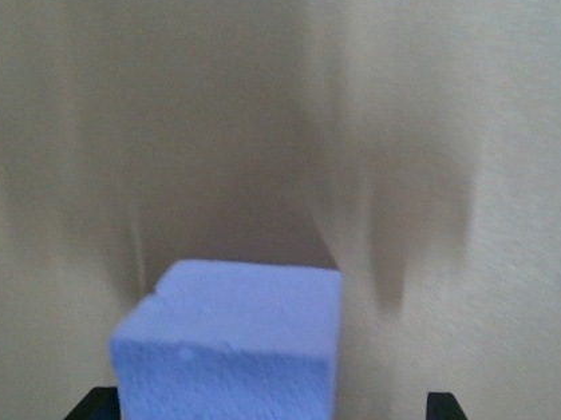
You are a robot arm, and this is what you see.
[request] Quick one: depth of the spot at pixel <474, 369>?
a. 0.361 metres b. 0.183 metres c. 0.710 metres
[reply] b.
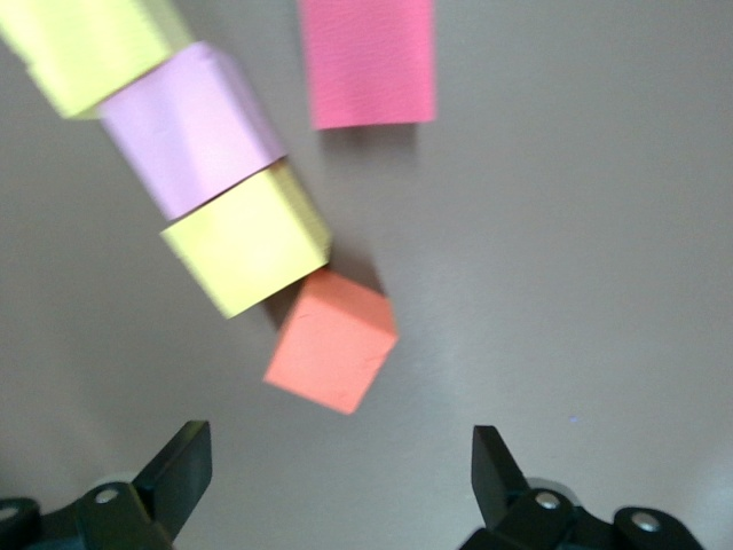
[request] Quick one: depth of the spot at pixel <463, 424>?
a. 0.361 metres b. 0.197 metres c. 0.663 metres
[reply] a.
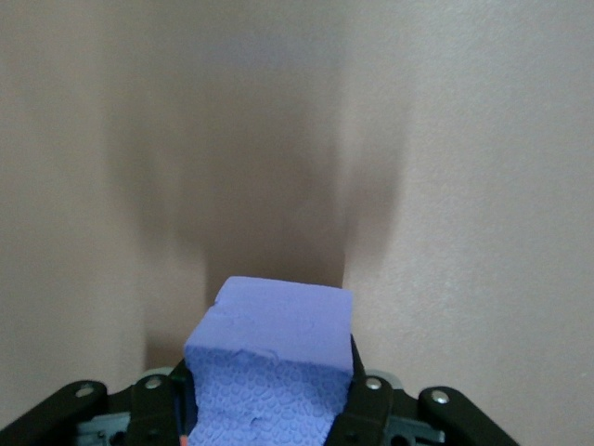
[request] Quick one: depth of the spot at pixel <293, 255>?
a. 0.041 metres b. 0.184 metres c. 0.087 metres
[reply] b.
